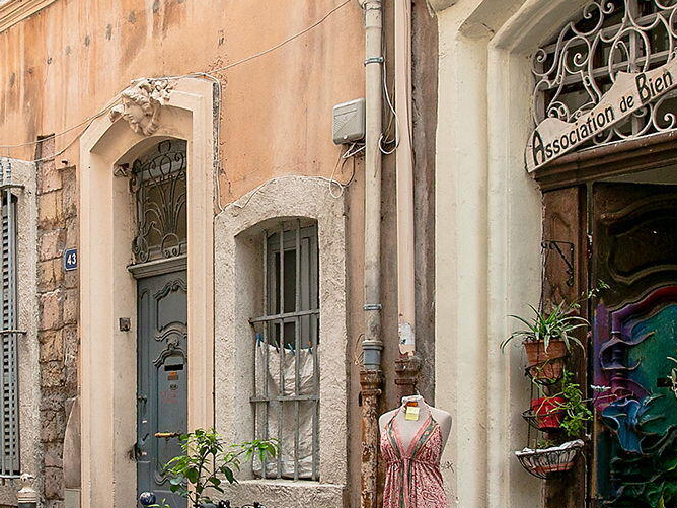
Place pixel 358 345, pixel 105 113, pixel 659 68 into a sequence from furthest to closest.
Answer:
pixel 105 113, pixel 358 345, pixel 659 68

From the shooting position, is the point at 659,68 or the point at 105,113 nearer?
the point at 659,68

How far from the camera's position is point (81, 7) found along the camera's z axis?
35.6 ft

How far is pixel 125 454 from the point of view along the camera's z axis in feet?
34.4

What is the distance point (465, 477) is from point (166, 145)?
3851mm

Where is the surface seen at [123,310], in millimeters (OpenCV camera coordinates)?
(-1538, 407, 10614)

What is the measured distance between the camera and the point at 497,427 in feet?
23.9

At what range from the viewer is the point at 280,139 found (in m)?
8.59

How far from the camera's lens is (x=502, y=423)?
7.30 m

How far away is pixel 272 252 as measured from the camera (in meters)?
8.93

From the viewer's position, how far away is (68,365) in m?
10.9

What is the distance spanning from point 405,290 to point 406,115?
0.89 m

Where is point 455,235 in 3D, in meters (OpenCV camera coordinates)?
(0.56, -0.09, 7.37)

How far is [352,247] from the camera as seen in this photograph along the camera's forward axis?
26.3 ft

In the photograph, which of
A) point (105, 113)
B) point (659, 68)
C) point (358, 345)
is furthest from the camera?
point (105, 113)

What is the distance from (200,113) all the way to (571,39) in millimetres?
2794

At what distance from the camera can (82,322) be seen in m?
10.7

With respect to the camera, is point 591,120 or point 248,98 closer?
point 591,120

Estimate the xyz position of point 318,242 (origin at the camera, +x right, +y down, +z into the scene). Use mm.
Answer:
(-112, -62, 8289)

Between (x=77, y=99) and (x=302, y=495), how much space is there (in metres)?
4.04

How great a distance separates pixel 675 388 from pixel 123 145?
5234 mm

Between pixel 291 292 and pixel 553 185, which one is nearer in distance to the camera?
pixel 553 185

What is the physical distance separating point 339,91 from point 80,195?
10.7ft
